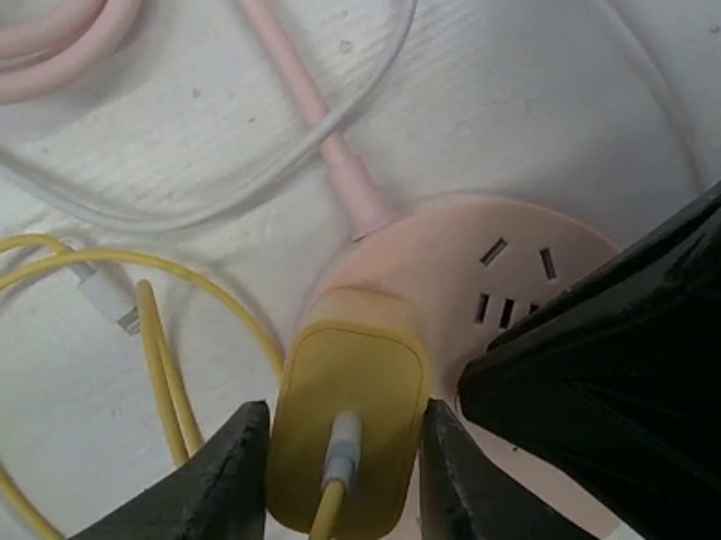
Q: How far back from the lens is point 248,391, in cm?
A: Roughly 20.8 centimeters.
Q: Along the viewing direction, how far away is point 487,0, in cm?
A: Roughly 19.2 centimeters.
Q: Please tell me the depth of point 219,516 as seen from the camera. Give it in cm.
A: Roughly 9.5 centimeters.
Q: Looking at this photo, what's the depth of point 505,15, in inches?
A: Roughly 7.6 inches.
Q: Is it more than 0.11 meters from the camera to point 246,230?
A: Yes.
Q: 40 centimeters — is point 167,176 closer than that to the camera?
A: Yes.
